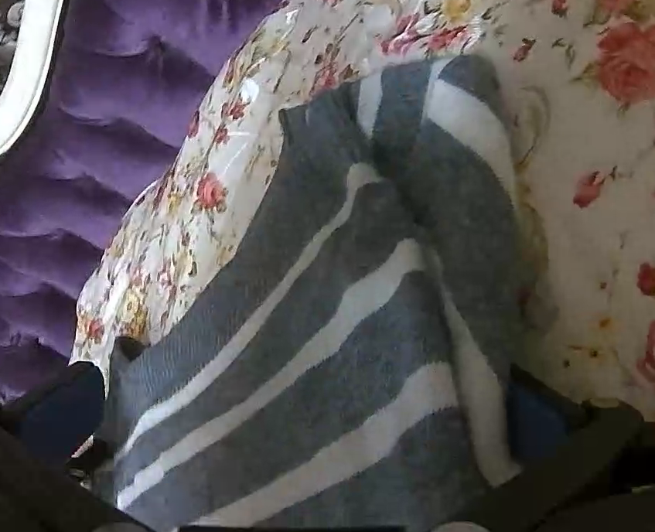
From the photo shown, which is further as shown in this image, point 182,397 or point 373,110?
point 182,397

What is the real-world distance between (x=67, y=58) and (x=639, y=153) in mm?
448

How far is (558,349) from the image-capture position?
5.18 inches

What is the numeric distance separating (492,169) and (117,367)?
313mm

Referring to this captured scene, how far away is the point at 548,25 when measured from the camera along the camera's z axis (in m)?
0.154

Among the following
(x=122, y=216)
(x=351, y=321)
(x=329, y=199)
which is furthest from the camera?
(x=122, y=216)

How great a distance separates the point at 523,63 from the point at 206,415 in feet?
0.603

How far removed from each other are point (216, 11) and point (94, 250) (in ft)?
1.149

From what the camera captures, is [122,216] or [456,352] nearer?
[456,352]

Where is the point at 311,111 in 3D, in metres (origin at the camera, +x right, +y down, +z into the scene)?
(-0.007, -0.065, 0.239)

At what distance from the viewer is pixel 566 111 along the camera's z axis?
144 millimetres

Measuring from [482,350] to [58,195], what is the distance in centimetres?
54.6

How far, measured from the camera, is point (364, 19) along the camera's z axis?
0.250 meters

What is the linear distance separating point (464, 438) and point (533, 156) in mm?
80

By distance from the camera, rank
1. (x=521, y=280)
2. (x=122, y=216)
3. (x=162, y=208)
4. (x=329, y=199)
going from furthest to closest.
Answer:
1. (x=122, y=216)
2. (x=162, y=208)
3. (x=329, y=199)
4. (x=521, y=280)

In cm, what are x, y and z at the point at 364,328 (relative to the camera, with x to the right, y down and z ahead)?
(1.1, 1.8, 16.3)

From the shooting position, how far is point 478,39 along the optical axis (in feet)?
0.593

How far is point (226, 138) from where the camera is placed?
0.337 metres

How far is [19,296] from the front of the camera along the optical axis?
0.659m

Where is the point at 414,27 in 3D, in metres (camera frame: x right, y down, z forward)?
(0.036, -0.094, 0.215)

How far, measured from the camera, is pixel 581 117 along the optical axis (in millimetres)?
139

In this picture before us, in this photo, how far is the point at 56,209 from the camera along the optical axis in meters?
0.575

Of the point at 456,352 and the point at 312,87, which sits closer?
the point at 456,352
